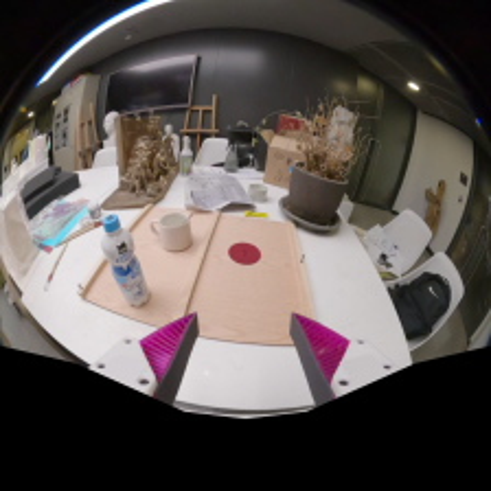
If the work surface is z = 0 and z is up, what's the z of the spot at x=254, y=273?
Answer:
It's 0.0 cm up.
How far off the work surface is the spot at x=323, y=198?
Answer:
It's 13.3 cm up.
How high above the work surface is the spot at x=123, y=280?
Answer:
It's 9.2 cm up.
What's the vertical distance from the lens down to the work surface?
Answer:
It's 35.7 cm up.
